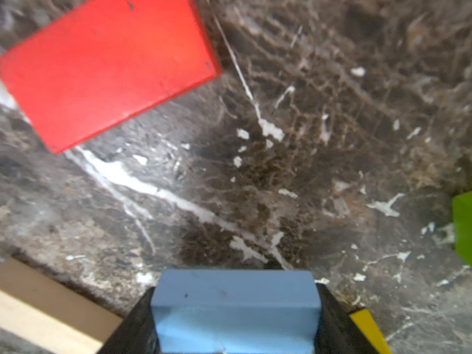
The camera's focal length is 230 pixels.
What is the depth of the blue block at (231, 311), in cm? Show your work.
Actual span ≈ 6.0 cm
Endpoints: (151, 311), (320, 312)
Span in pixels = √((320 − 151)² + (312 − 311)²) = 169 px
Depth = focal length × actual span ÷ span in pixels = 230 × 6.0 ÷ 169 = 8.2 cm
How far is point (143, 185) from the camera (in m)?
0.094
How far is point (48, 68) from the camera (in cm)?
6.5
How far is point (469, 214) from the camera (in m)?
0.085
